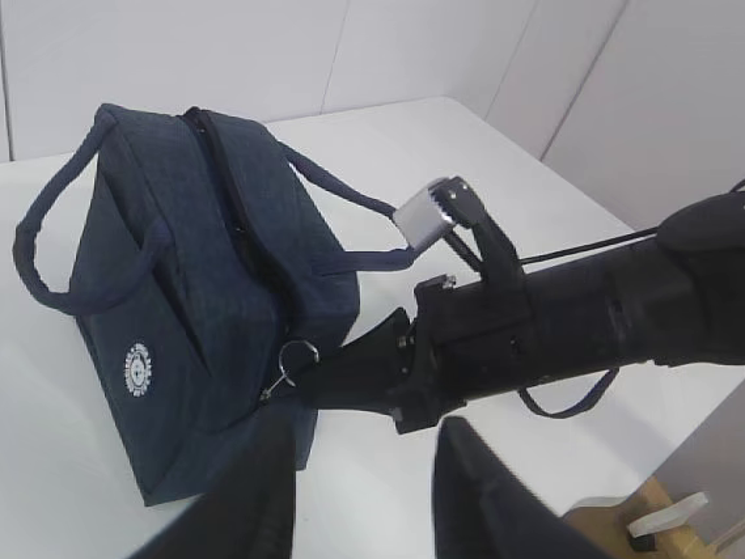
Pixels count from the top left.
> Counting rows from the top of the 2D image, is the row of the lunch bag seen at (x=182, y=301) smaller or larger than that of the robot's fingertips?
Smaller.
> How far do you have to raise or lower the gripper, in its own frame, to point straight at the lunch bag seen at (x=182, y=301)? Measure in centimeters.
6.0 centimeters down.
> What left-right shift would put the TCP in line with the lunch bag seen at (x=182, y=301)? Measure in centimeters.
9.9 centimeters left.
